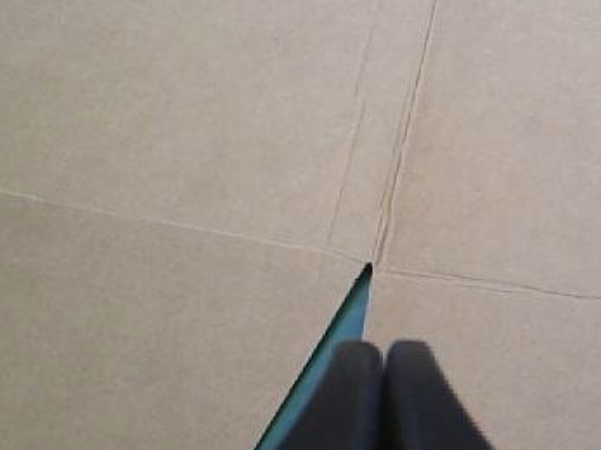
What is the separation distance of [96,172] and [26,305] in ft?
0.168

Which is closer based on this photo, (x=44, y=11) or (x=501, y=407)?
(x=501, y=407)

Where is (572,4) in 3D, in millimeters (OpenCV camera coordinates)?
(105, -85, 320)

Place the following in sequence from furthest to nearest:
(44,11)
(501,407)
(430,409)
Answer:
(44,11)
(501,407)
(430,409)

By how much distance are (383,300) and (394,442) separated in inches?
6.66

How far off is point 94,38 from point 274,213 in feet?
0.359

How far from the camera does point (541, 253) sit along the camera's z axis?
0.871 ft

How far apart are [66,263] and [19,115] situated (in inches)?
2.65

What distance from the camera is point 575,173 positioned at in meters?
0.279

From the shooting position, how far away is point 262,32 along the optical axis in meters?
0.328

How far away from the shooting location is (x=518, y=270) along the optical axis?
0.864 ft

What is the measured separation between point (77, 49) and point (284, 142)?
0.094 m

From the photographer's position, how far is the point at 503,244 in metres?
0.268

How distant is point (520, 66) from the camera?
306 mm

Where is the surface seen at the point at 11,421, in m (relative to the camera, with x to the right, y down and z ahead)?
(-0.081, 0.055, 0.256)

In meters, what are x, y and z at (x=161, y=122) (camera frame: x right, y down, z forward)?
(-0.049, -0.037, 0.308)

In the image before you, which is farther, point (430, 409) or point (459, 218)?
point (459, 218)

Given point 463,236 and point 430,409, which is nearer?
point 430,409

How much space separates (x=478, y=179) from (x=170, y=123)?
4.35 inches

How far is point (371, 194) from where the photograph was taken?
0.284m

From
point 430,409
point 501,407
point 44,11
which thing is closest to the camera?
point 430,409

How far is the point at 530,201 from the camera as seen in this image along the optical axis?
27.6 centimetres

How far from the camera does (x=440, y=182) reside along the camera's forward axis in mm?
283
